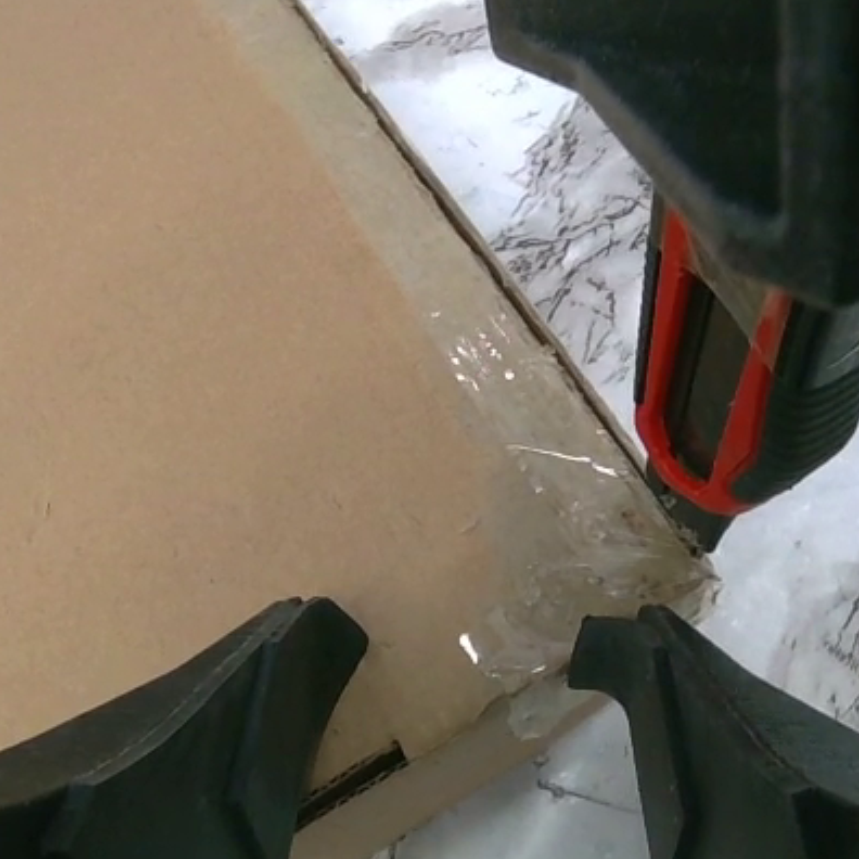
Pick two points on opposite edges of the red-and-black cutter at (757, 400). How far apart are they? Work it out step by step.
Real size: about 3.2 cm
Edge pixels: (638, 360), (852, 432)
Apparent size = sqrt((852 - 638)^2 + (432 - 360)^2) = 226 px
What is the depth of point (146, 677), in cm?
15.4
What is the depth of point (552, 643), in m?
0.15
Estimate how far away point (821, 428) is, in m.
0.10
